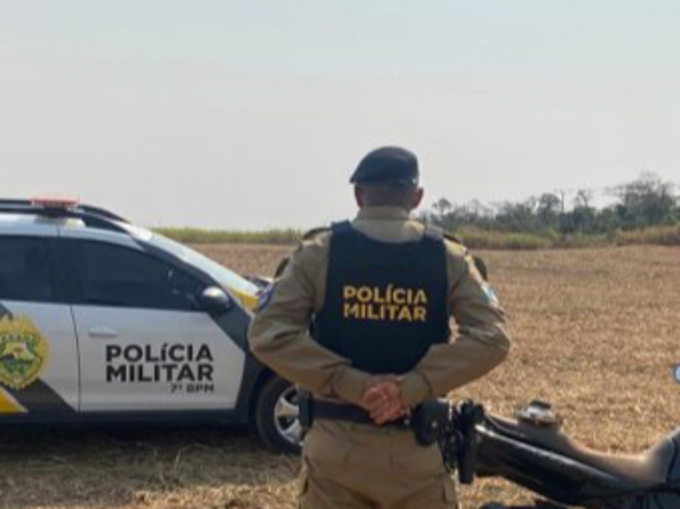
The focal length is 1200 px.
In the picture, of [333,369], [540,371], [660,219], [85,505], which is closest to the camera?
[333,369]

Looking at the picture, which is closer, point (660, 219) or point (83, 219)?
point (83, 219)

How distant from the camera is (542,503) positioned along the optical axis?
14.5ft

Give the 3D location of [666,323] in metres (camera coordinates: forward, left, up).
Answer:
(16.21, -4.51, -0.94)

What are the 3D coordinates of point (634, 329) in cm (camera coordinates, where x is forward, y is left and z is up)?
(1540, -385, -98)

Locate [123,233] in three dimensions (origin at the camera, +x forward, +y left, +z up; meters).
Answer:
(8.24, 1.45, 0.13)

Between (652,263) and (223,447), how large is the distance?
23.4 meters

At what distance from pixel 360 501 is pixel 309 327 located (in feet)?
1.81

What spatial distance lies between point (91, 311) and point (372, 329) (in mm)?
4766

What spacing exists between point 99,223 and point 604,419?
4161 mm

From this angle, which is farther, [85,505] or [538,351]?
[538,351]

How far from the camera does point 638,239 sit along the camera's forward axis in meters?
40.2

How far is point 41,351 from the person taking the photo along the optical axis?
7871 millimetres

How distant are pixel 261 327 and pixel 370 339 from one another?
0.32 meters

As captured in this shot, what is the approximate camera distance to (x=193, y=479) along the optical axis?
7.59 meters

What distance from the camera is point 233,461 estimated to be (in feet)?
26.4

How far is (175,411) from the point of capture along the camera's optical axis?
807 cm

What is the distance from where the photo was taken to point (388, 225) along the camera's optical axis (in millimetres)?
3616

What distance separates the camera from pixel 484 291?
12.0 feet

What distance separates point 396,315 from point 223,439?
5.34m

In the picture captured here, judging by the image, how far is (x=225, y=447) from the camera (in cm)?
843

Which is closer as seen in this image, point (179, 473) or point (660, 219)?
point (179, 473)

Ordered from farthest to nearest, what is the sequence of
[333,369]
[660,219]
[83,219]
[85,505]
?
1. [660,219]
2. [83,219]
3. [85,505]
4. [333,369]
